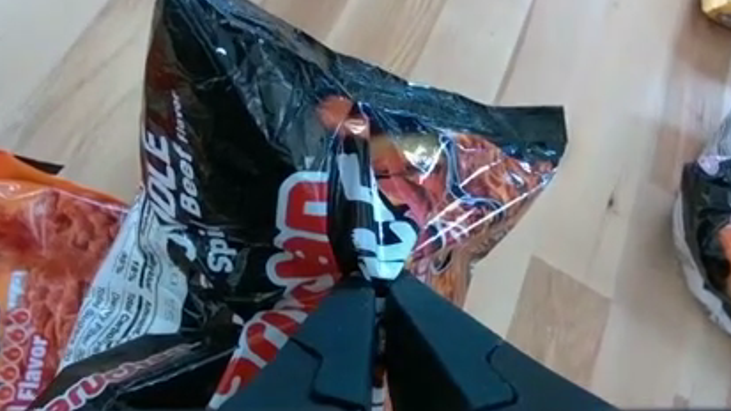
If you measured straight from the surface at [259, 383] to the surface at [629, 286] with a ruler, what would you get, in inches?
10.3
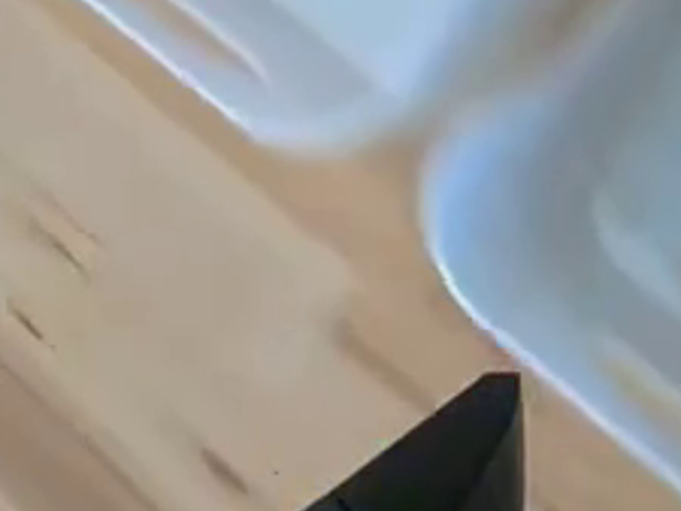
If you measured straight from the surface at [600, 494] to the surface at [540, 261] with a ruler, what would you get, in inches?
2.4
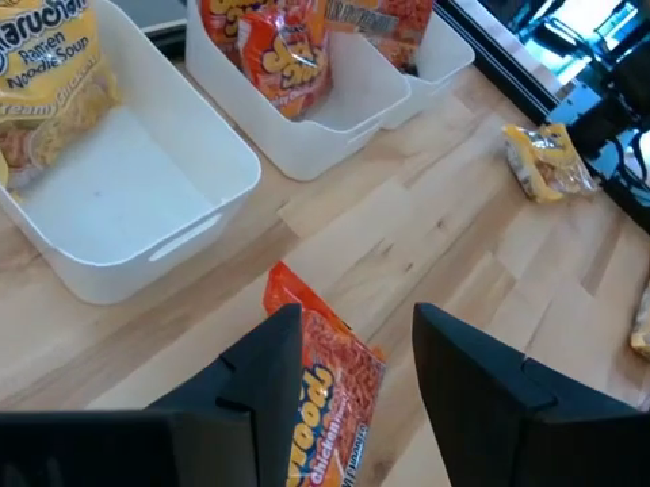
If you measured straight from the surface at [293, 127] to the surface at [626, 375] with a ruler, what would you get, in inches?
17.5
